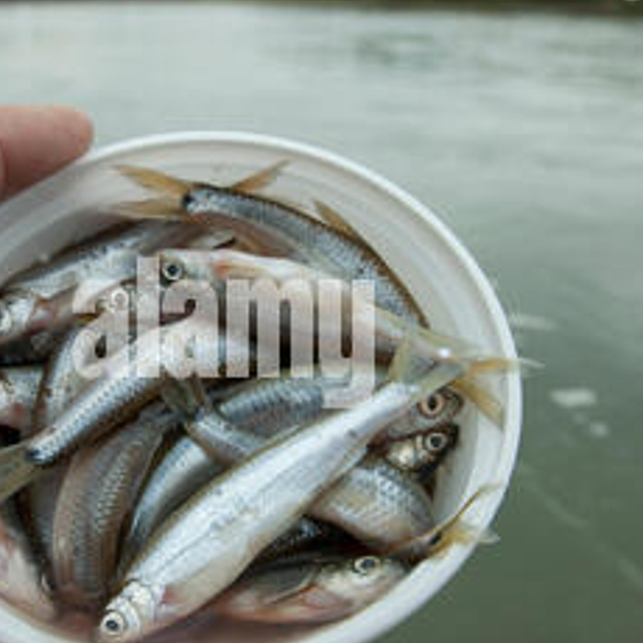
the small silver fish @ (250, 513) estimated length: 7.6 centimeters
width (the small silver fish @ (250, 513)): 1.4 centimeters
the white plastic bucket depth estimate: 24.0 centimeters
depth to the small silver fish @ (250, 513): 20.5 centimeters
the fish tail @ (4, 471) depth (from camera): 21.8 centimeters
